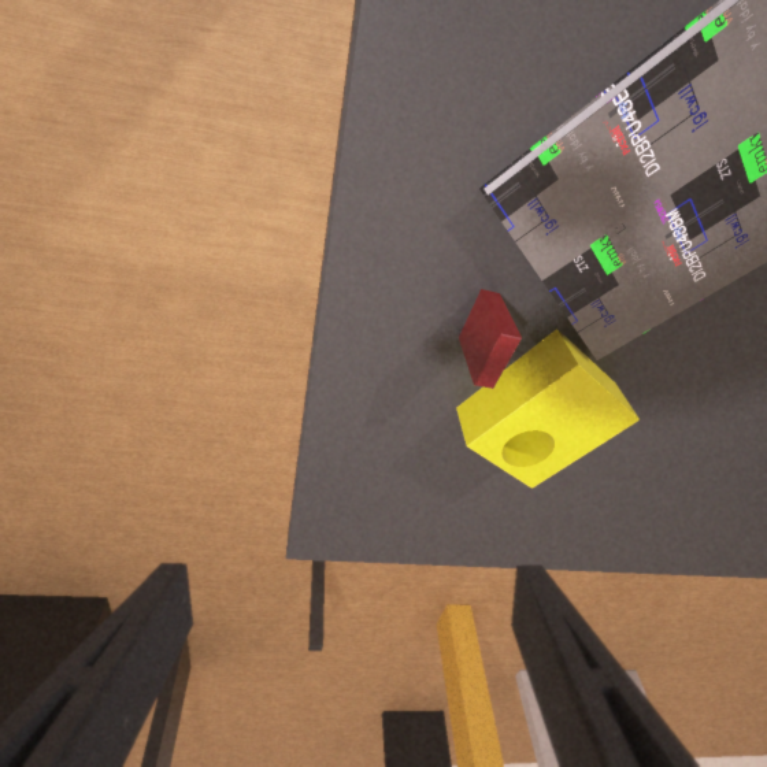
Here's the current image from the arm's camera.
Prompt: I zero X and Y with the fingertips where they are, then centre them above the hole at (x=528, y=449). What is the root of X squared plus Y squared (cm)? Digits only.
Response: 20.9

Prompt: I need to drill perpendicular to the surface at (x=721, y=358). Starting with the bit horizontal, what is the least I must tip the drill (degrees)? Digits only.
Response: 90

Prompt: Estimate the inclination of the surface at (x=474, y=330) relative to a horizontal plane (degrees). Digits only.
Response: 90

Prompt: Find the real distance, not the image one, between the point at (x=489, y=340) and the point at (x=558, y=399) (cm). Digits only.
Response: 7.3

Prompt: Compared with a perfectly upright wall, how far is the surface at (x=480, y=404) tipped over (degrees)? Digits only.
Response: 0

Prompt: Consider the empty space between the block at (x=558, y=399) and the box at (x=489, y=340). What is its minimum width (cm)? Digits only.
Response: 3.6

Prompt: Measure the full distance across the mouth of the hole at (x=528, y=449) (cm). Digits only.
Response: 3.8

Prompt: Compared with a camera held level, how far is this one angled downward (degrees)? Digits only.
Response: 50

